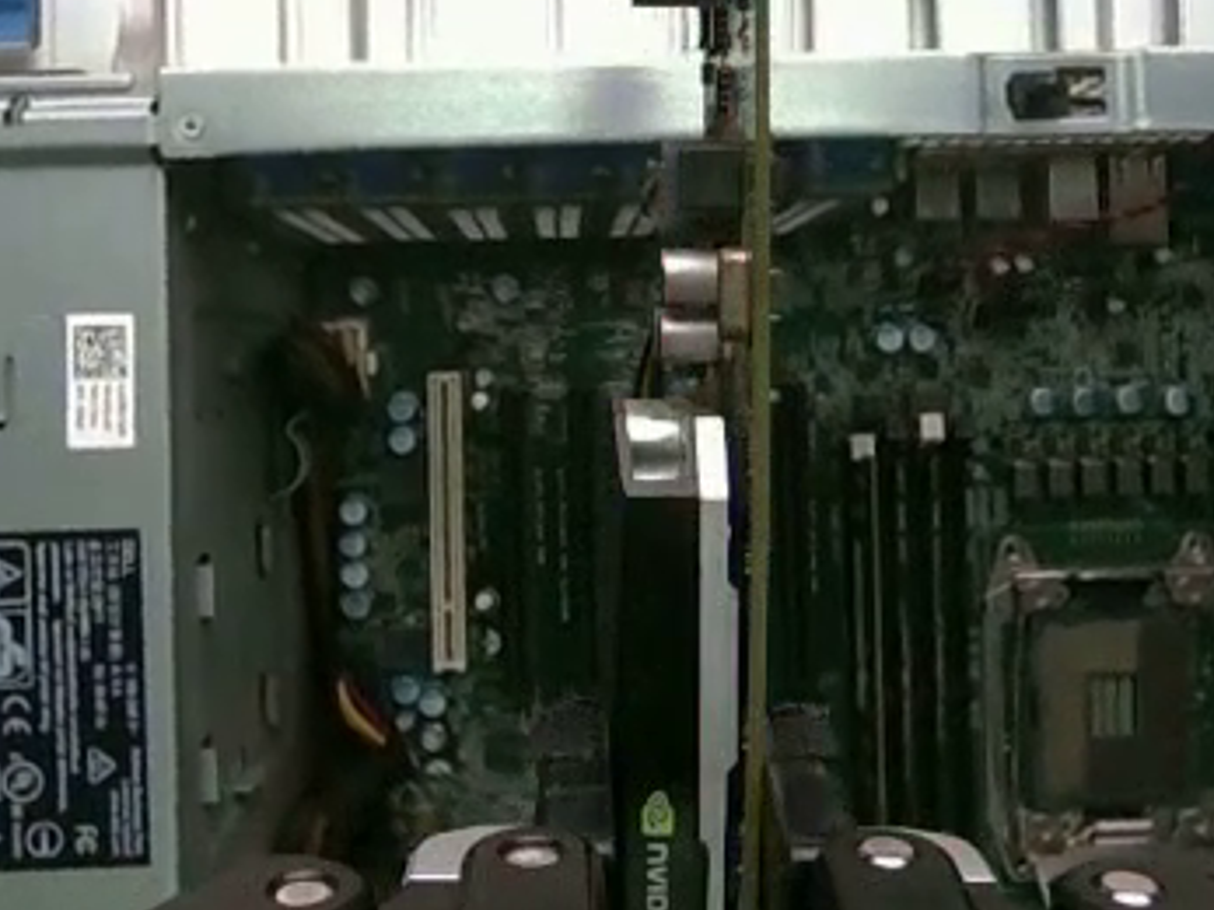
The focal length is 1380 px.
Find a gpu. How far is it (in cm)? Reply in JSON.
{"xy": [683, 614], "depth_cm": 13.2}
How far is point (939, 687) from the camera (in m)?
0.411
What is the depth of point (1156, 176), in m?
0.391
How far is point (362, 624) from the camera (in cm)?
40.4
